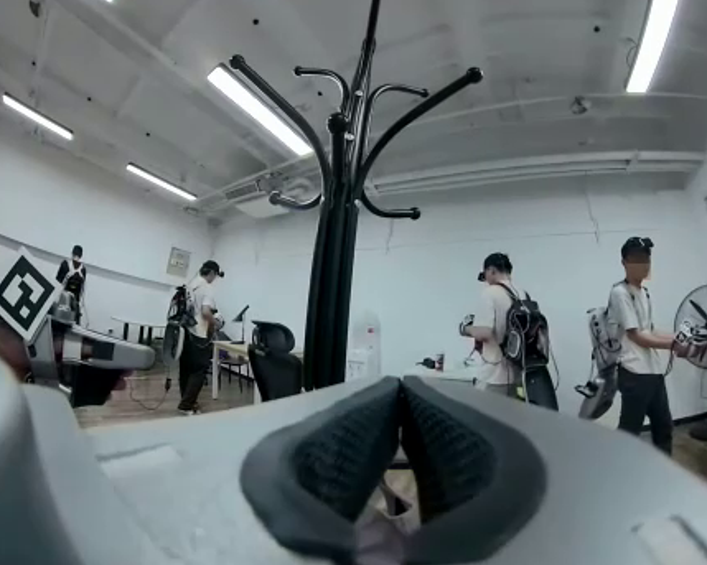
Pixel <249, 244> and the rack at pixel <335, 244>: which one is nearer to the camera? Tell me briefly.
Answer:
Looks like the rack at pixel <335, 244>.
